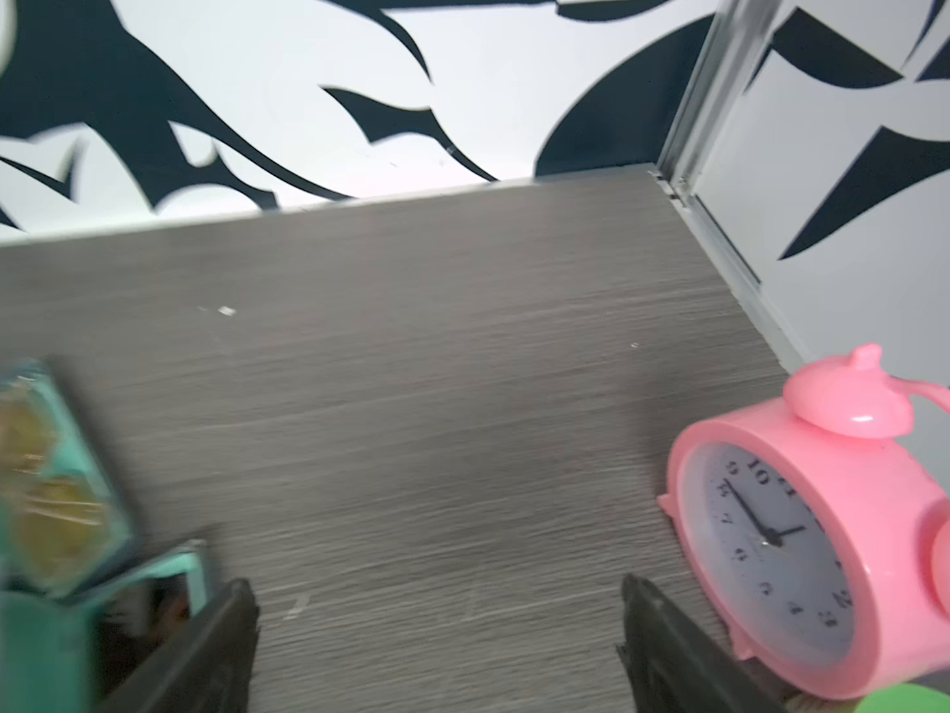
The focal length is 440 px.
Still short of the green disc located at 908,712 after the jaws advance 60 millimetres straight ahead?
=> No.
How far above or below the gripper's pointing line is the green disc located at 908,712 in the wrist camera image (millimetres)? Answer in a sentence.
=> Relative to where the jaws point in the wrist view, the green disc located at 908,712 is 93 millimetres down.
Does the green disc located at 908,712 appear on the right-hand side relative to the gripper?
=> Yes.
